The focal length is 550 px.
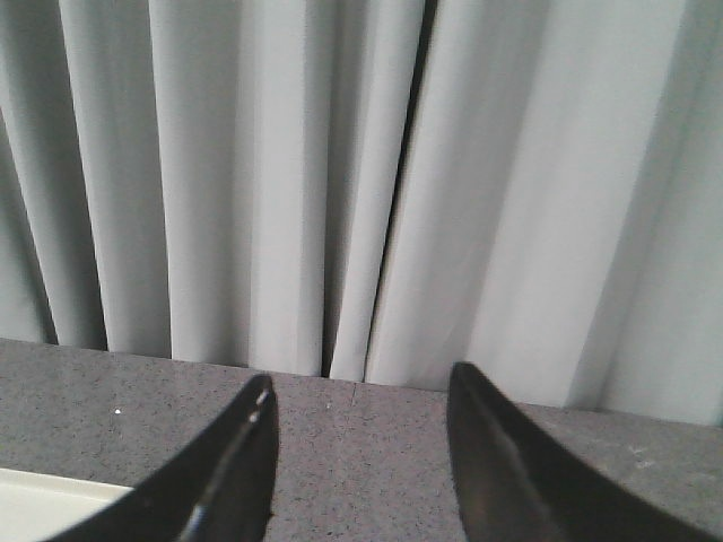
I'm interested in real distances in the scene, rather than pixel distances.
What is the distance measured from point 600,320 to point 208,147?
1.508 ft

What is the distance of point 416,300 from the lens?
62.0 centimetres

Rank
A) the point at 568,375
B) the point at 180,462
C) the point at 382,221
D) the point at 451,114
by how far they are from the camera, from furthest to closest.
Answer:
the point at 568,375, the point at 382,221, the point at 451,114, the point at 180,462

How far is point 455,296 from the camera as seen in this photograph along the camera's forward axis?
2.114ft

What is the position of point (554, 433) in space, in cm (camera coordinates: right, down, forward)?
(21.2, 19.0, 60.7)

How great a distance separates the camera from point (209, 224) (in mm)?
626

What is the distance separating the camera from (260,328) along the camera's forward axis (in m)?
0.674

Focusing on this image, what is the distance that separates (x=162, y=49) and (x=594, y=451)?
589mm

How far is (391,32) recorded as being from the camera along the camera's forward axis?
1.661 feet

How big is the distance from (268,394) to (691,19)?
0.538 m

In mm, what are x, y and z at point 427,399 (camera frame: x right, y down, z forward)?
(80, 163, 643)

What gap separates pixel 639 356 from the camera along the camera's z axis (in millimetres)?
652

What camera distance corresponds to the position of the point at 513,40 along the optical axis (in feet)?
1.735

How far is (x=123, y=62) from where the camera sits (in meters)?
0.577

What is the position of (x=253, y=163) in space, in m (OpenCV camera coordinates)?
(-0.112, -0.101, 0.595)

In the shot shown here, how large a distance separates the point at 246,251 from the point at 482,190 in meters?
0.275

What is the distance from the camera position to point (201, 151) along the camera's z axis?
58.7cm

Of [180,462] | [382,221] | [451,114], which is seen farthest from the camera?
[382,221]

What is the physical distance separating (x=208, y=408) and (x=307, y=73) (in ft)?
1.200

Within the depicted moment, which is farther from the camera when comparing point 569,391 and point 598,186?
point 569,391

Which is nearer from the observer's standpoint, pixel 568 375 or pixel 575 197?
pixel 575 197

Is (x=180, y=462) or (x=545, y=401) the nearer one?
(x=180, y=462)

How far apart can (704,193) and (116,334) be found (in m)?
0.682
